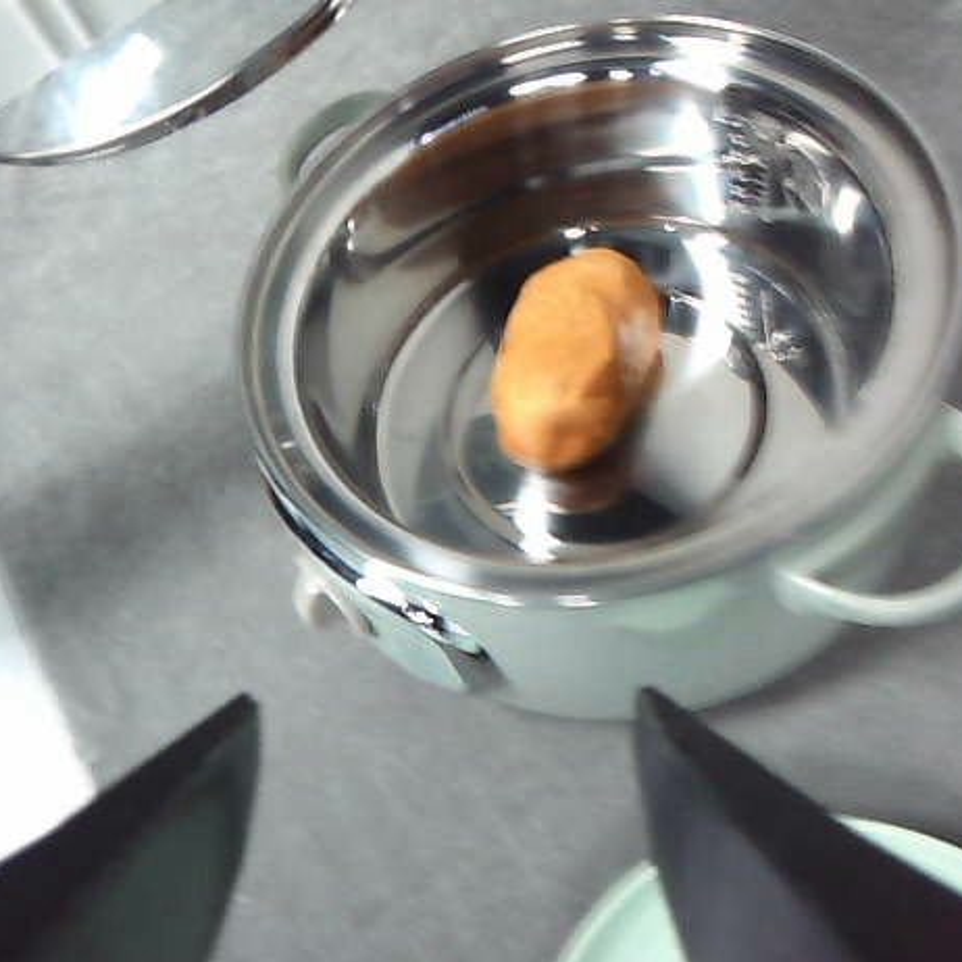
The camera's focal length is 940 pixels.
* **real distance the green plate at 621,956 to the orange-brown potato at 579,352 (inches):** 8.3
* **the orange-brown potato width, estimated (inches):** 2.4
* **longest extent of the orange-brown potato (inches):** 3.5
* **the orange-brown potato z-depth (inches):** 13.2
* **depth to the green plate (inches):** 12.8
